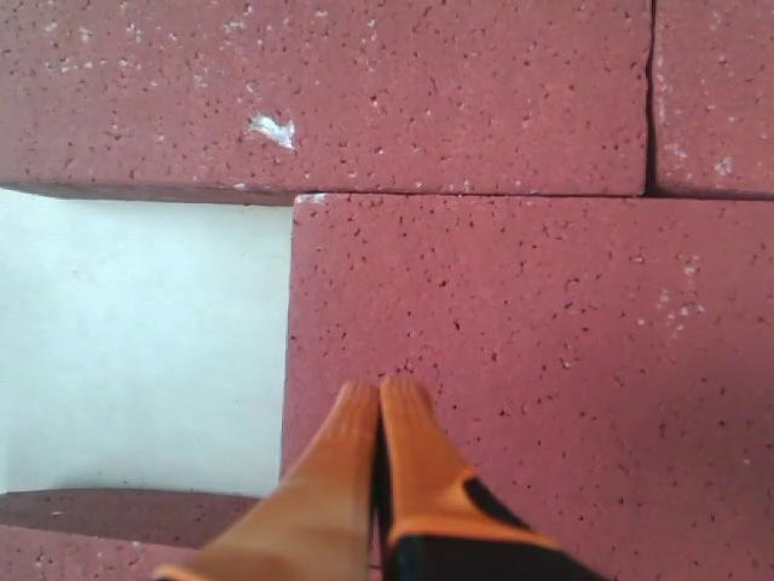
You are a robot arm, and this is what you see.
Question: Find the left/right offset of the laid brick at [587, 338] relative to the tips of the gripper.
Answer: Probably 6.4 cm to the right.

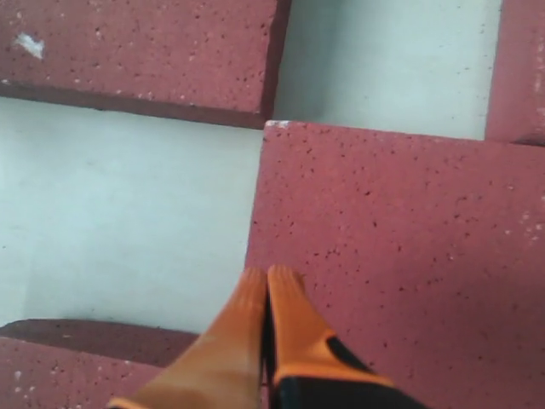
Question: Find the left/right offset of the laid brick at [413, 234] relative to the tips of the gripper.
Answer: Probably 6.4 cm to the right.

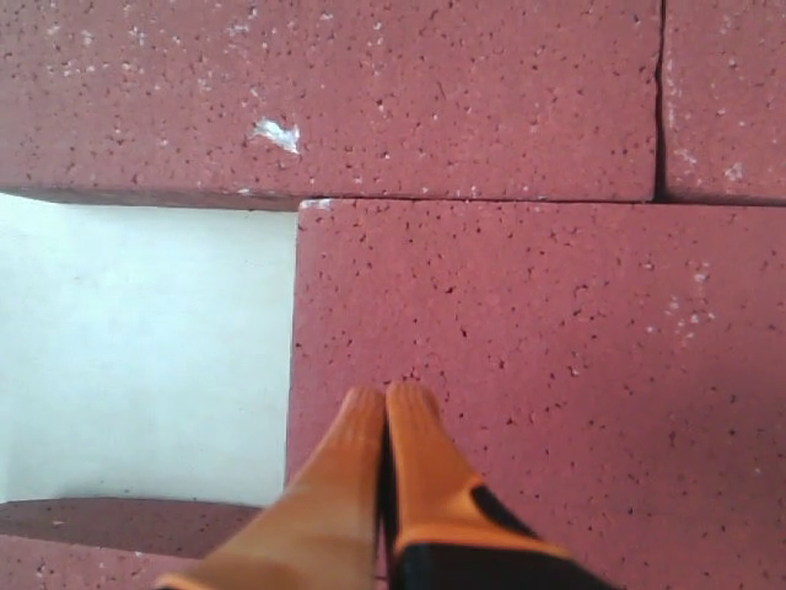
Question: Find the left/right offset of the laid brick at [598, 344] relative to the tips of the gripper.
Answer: Probably 6.4 cm to the right.

